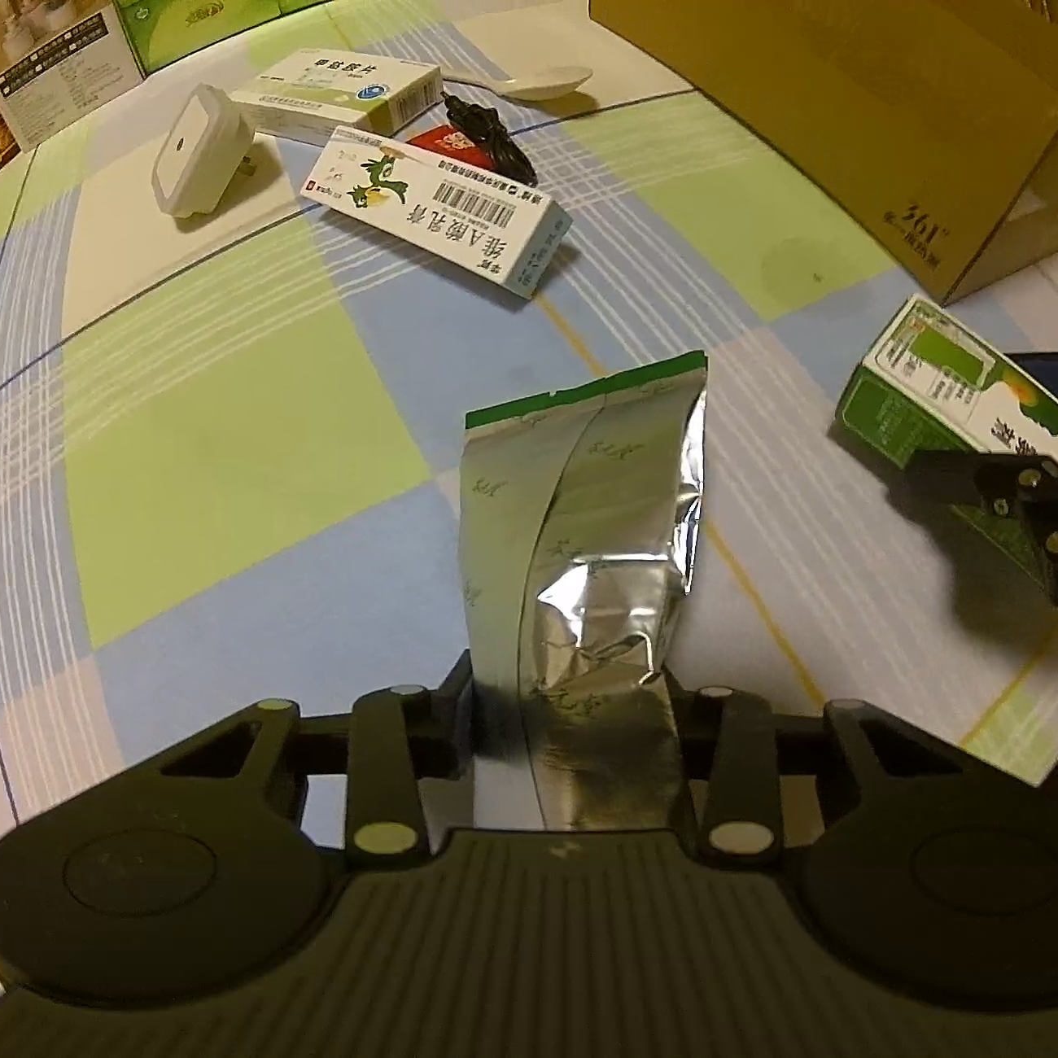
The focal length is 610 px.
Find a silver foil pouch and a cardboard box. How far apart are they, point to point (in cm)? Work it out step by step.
Silver foil pouch: at (583, 487), depth ≈ 13.1 cm
Cardboard box: at (312, 93), depth ≈ 25.6 cm
Difference across the image ≈ 27.1 cm
Depth difference = 25.6 - 13.1 = 12.5 cm
Straight-line distance = √(difference across the image² + depth difference²) = √(27.1² + 12.5²) = 29.8 cm
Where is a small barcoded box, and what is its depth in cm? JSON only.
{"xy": [465, 215], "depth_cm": 21.0}
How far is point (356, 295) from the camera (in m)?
0.232
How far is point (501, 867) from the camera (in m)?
0.057
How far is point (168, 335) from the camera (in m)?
0.224
